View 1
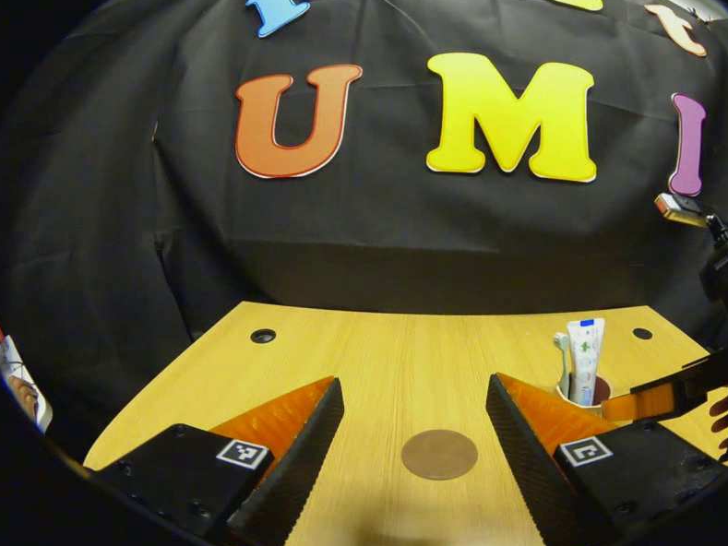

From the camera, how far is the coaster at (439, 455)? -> The coaster at (439, 455) lies at roughly 27.5 cm from the camera.
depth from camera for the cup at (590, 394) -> The distance between the lens and the cup at (590, 394) is 24.6 cm.
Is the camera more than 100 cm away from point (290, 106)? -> No
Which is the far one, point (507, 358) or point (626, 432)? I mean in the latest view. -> Of point (507, 358) and point (626, 432), the more distant from the viewpoint is point (507, 358).
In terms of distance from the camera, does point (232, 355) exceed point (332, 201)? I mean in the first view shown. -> No
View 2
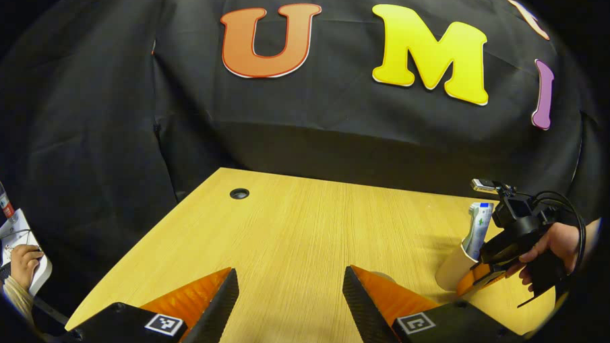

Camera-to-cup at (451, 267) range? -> Seen from the camera, the cup at (451, 267) lies at a depth of 26.0 cm.
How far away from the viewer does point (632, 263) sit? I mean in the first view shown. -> Relative to the camera, point (632, 263) sits at a depth of 46.9 cm.
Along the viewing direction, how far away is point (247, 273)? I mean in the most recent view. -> Point (247, 273) has a depth from the camera of 30.0 cm.
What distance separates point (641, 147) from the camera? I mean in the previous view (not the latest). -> Along the camera's viewing axis, point (641, 147) is 35.7 cm out.
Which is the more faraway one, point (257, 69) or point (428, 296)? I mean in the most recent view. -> Of the pair point (257, 69) and point (428, 296), the one farther out is point (257, 69).
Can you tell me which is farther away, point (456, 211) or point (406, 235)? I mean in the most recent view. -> Of point (456, 211) and point (406, 235), the camera is farther from point (456, 211).
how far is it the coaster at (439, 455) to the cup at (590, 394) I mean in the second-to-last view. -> The distance separating the coaster at (439, 455) and the cup at (590, 394) is roughly 19.8 cm.
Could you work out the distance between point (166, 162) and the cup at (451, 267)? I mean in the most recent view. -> The direct distance between point (166, 162) and the cup at (451, 267) works out to 84.6 cm.
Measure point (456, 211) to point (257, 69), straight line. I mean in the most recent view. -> As the crow flies, point (456, 211) to point (257, 69) is 70.2 cm.
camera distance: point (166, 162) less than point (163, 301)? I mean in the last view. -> No
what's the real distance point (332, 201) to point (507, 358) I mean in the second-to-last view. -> The distance of point (332, 201) from point (507, 358) is about 45.3 cm.
